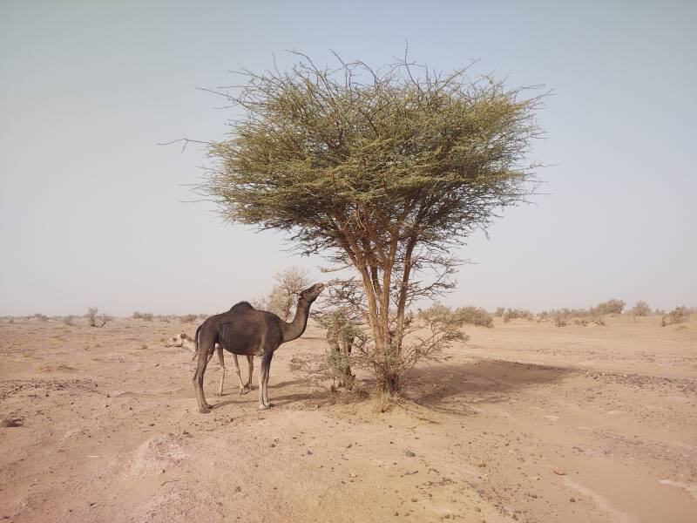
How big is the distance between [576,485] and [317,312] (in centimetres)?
550

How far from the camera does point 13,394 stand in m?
10.4

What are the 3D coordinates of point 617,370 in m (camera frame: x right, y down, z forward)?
(9.40, 3.82, 15.36)

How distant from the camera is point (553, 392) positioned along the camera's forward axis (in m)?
12.4

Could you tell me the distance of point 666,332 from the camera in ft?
92.1

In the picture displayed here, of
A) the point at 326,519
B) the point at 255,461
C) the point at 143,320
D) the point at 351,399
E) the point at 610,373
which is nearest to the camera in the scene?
the point at 326,519

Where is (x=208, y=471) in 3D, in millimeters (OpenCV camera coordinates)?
(-1794, 2688, 5637)

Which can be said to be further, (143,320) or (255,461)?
(143,320)

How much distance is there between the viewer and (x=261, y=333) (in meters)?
9.36

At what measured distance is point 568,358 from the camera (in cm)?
1986

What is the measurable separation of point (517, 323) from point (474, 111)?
38138mm

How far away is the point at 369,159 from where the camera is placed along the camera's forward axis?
313 inches

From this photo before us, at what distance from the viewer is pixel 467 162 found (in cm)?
856

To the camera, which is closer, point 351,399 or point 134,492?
point 134,492

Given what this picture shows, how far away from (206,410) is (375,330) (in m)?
3.98

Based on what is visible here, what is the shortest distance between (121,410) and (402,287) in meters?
6.59

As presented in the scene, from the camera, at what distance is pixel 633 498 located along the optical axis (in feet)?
18.9

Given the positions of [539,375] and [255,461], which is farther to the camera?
[539,375]

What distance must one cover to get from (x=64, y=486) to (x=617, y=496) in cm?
706

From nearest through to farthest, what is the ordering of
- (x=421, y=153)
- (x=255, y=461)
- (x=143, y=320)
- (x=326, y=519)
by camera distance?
(x=326, y=519)
(x=255, y=461)
(x=421, y=153)
(x=143, y=320)

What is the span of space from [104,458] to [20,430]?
2.58 meters

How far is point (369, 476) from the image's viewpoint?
5.73 meters

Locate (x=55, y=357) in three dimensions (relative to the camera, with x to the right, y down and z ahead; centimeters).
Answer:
(-1203, 395, 1803)
